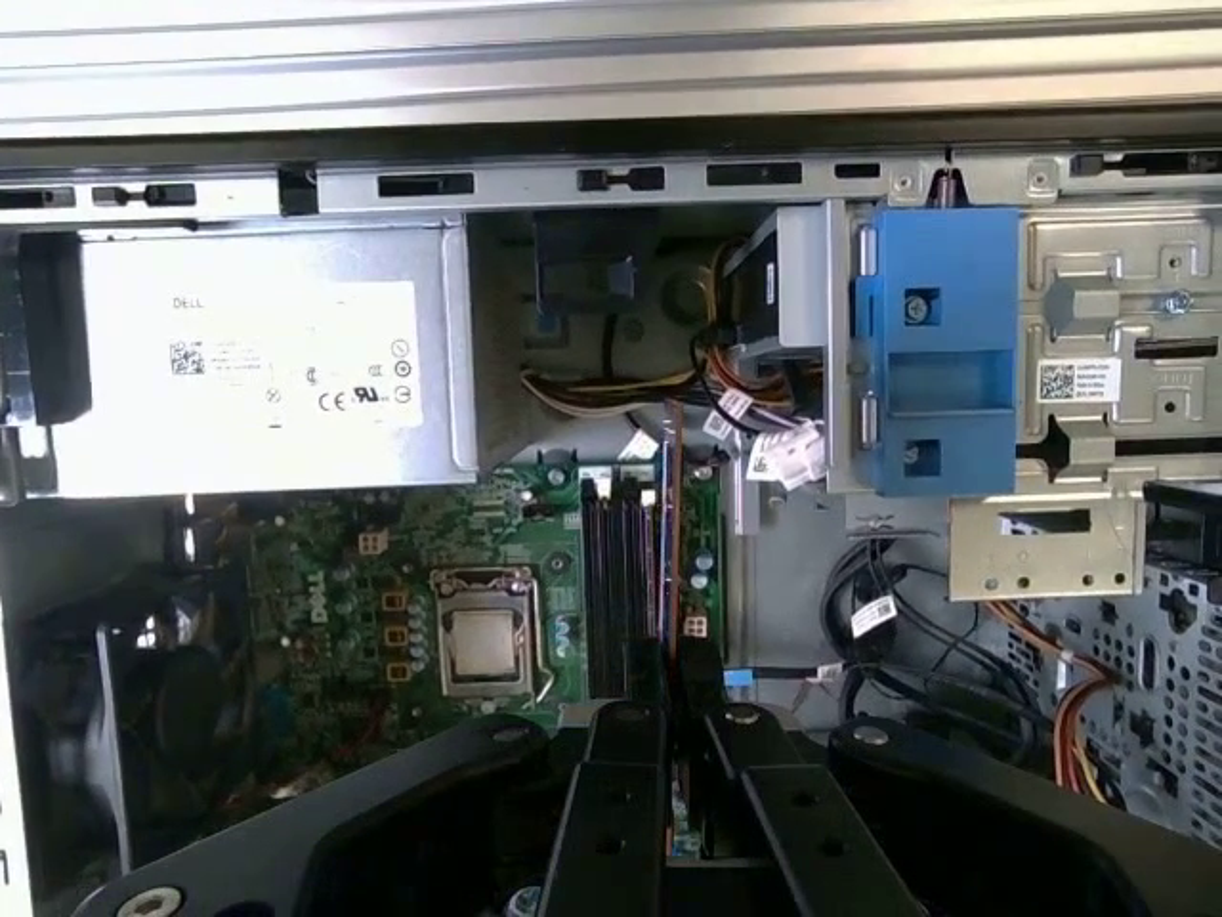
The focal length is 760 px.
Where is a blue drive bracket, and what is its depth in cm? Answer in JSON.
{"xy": [936, 310], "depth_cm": 21.6}
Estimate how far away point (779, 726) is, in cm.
11.8
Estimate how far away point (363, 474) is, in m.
0.23
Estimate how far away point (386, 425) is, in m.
0.23
